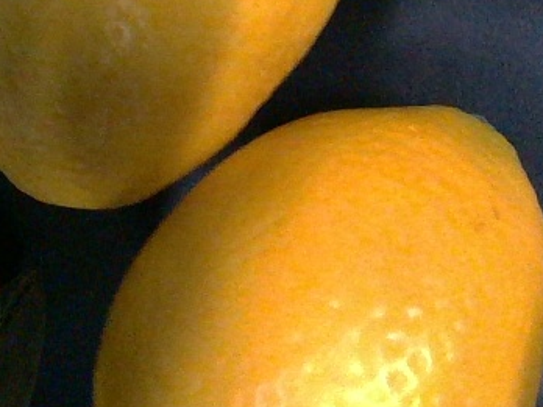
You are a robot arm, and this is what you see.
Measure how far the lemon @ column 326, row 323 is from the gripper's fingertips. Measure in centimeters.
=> Approximately 2.8 cm.
